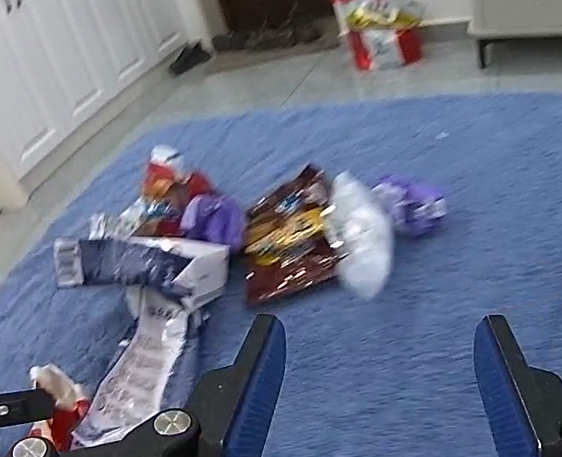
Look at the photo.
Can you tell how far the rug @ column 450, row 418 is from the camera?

0.23 meters.

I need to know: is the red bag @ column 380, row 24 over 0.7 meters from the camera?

Yes.

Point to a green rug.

This image doesn't seem to have a green rug in it.

